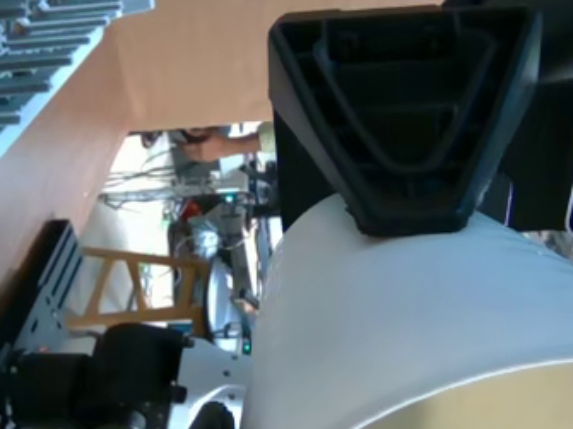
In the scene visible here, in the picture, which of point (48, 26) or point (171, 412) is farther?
point (48, 26)

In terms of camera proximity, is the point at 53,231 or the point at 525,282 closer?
the point at 525,282

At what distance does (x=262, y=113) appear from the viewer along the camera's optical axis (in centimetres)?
88.9

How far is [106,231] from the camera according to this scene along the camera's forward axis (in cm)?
294.6

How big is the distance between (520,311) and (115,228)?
315.8 centimetres

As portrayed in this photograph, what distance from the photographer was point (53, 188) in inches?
23.61

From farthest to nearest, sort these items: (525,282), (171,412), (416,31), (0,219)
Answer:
1. (0,219)
2. (171,412)
3. (416,31)
4. (525,282)

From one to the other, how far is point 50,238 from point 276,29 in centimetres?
50.6

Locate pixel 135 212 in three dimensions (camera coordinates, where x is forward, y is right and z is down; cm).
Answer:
(330.4, -91.9, -1.0)

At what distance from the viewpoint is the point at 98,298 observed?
260.9cm

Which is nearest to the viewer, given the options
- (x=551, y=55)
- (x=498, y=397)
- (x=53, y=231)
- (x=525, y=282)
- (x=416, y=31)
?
(x=525, y=282)

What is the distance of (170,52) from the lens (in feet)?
2.74

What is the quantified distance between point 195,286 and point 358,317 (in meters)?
2.42

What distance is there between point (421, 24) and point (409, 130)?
0.103ft

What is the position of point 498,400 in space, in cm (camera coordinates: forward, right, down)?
(11.7, 4.3, 3.8)

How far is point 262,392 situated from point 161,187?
10.920ft

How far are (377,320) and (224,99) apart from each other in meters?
0.84

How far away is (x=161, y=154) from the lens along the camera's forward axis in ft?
10.57

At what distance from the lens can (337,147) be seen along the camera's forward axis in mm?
112

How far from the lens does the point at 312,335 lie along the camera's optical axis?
7.5 centimetres

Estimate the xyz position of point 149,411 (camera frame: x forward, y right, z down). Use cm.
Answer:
(40.2, -10.3, 14.7)

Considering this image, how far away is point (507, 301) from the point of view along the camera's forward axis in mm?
68

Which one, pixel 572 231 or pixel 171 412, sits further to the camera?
pixel 171 412
